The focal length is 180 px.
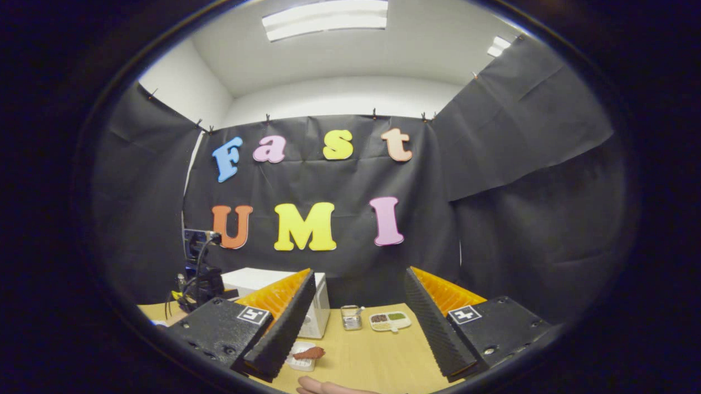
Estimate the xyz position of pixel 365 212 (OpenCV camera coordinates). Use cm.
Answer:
(8.4, 9.7, 100.0)

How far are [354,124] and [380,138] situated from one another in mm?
230

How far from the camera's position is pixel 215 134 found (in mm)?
1068

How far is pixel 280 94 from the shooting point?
1.79 m

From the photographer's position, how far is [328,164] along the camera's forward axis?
1.09 metres

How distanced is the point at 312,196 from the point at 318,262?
0.43 metres

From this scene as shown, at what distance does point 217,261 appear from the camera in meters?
0.81

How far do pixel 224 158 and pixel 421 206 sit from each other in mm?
1374

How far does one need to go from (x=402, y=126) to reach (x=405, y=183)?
1.791 ft

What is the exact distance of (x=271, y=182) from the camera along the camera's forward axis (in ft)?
3.42

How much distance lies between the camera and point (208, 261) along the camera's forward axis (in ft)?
2.55

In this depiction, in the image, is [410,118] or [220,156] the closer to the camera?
[220,156]

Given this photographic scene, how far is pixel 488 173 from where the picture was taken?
0.71 meters

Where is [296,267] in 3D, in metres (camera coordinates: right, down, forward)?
(-0.301, 0.439, 0.890)

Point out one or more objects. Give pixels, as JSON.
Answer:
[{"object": "food", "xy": [309, 353]}, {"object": "small glass container", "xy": [350, 317]}]

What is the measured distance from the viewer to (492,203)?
0.69 m

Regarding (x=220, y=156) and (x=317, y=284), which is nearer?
(x=317, y=284)

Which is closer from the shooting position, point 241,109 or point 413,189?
point 413,189
